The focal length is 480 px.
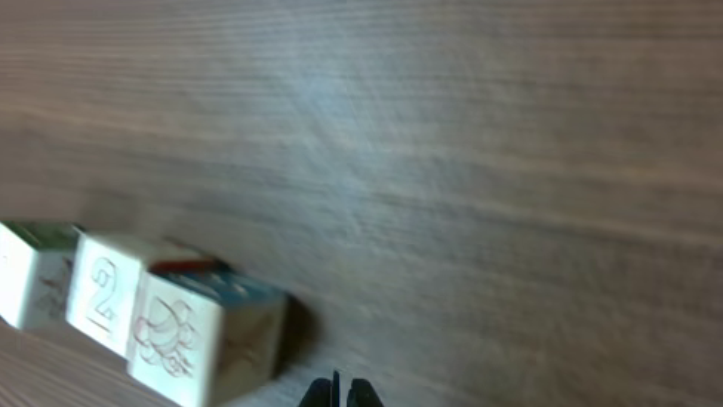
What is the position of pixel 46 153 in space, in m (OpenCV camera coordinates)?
(-0.139, -0.022, 0.206)

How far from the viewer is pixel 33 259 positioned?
6.13 inches

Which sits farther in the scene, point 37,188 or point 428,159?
point 37,188

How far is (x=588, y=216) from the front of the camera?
0.11m

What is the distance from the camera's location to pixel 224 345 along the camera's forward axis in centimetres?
12.0

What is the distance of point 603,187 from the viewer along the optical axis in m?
0.11

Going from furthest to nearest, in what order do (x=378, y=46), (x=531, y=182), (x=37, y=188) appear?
1. (x=37, y=188)
2. (x=378, y=46)
3. (x=531, y=182)

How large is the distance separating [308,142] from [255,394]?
80mm

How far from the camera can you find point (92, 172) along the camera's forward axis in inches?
7.48

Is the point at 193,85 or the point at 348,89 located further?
the point at 193,85

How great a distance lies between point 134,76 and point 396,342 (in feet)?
0.46

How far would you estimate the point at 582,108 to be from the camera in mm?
110

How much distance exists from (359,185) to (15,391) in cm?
19.6

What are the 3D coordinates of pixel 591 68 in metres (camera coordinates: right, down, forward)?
(0.051, -0.030, 0.110)

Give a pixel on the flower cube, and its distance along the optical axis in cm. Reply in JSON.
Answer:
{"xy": [193, 341], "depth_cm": 11.9}

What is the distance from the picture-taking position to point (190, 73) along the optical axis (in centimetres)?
16.8

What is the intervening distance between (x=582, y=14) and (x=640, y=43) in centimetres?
1.4

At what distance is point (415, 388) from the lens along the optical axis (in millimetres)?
123
